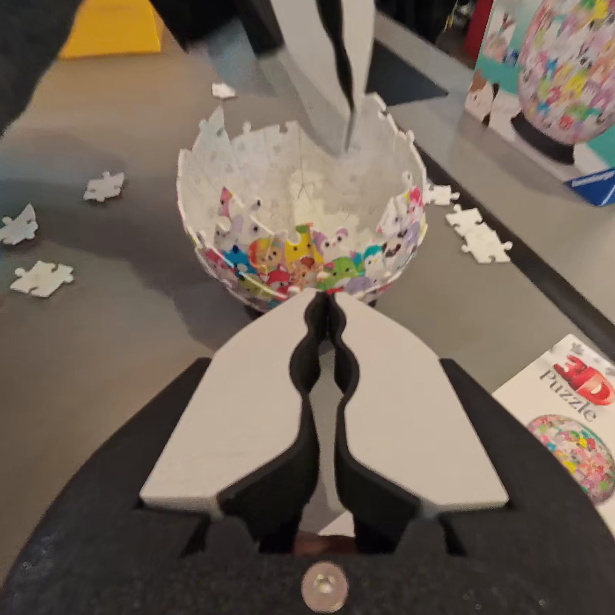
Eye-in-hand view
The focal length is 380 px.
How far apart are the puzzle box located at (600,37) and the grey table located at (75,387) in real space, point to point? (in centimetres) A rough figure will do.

It comes to 43 centimetres.

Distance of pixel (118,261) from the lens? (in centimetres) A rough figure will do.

It's 28 centimetres away.

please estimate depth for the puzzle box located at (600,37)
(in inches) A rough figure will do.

Roughly 11 inches from the viewpoint.

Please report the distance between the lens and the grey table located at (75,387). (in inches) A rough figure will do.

The camera is 9 inches from the grey table located at (75,387).

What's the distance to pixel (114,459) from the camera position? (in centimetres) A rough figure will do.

7 centimetres from the camera.

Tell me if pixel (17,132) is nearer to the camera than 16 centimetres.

no

